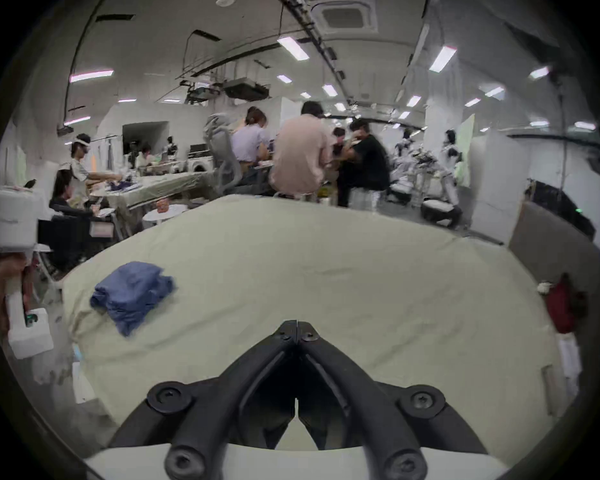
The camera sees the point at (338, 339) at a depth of 30.6 cm.
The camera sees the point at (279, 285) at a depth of 43.4 cm.
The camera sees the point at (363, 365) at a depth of 25.5 cm.
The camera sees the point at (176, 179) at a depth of 140.5 cm.
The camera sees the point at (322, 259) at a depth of 54.7 cm.
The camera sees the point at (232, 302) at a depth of 37.1 cm.
